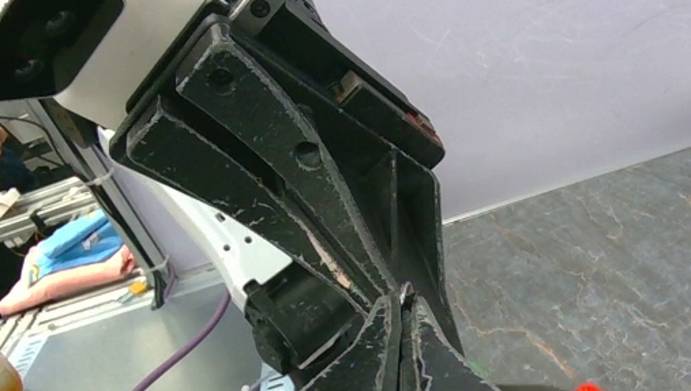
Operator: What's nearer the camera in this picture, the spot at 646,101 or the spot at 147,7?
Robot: the spot at 147,7
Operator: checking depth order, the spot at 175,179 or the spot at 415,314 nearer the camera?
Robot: the spot at 415,314
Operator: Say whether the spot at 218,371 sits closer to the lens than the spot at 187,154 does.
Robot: no
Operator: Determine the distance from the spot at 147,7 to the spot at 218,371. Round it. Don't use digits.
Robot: fifty-four centimetres
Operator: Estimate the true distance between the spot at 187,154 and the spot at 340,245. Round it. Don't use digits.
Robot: five centimetres
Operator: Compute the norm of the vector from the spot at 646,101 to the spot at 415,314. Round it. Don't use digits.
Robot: seventy-five centimetres
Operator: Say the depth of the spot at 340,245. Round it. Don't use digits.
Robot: eighteen centimetres
